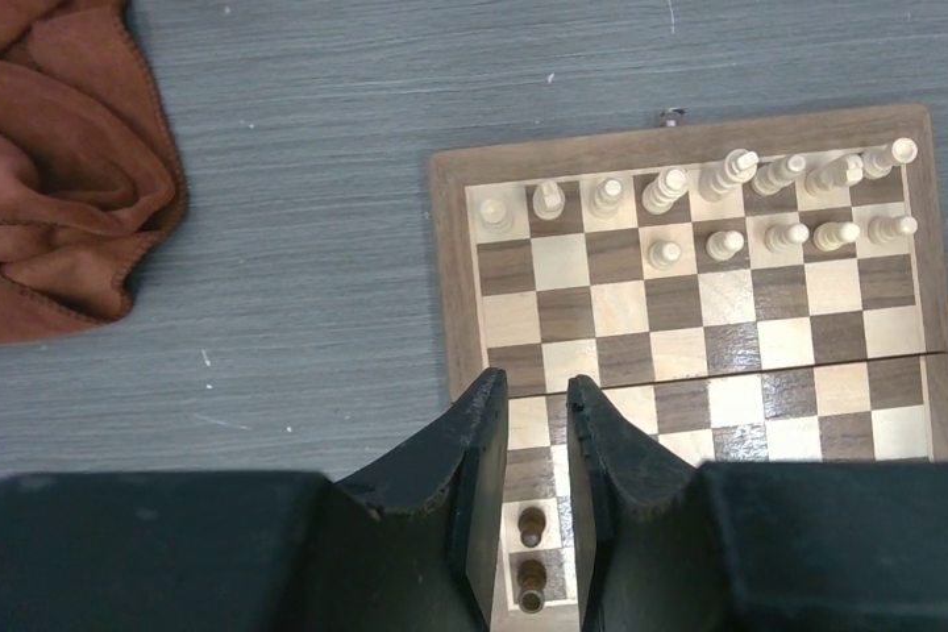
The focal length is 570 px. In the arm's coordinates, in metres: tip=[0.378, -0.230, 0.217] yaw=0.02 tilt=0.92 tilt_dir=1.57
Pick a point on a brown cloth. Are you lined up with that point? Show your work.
Brown cloth: pixel (84, 171)
Going straight down, the gripper lands at: (531, 366)
Gap right in the image ≈ -0.262 m
Gap up in the image ≈ 0.113 m
Image right, in the arm's axes = (cos(yaw), sin(yaw)) = (cos(0.02), sin(0.02)) = (1.000, 0.020)
Image up, in the arm's axes = (-sin(yaw), cos(yaw)) = (-0.020, 1.000)
Move = gap right × image right + gap up × image up = -0.262 × (1.000, 0.020) + 0.113 × (-0.020, 1.000) = (-0.264, 0.108) m
New position = tip + move = (0.378, -0.230) + (-0.264, 0.108) = (0.114, -0.122) m
Distance to move = √((-0.264)² + 0.108²) = 0.285 m
Lined up (within 0.02 m)? 0.285 ≥ 0.02, so no
